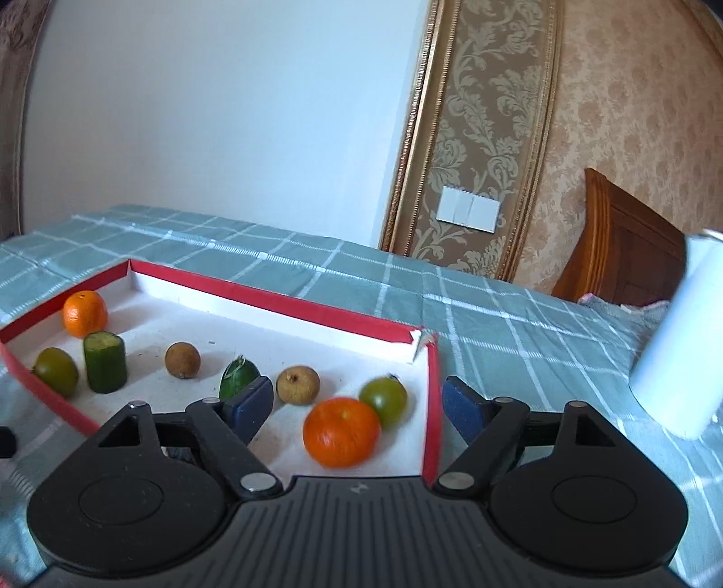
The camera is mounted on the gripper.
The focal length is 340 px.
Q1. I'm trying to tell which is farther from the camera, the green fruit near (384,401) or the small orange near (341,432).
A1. The green fruit

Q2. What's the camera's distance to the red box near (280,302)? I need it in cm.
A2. 29.6 cm

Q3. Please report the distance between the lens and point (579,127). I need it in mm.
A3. 801 mm

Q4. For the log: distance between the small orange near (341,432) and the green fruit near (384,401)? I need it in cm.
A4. 4.5 cm

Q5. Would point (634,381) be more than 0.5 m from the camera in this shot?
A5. No

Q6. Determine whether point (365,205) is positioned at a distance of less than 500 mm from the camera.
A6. No

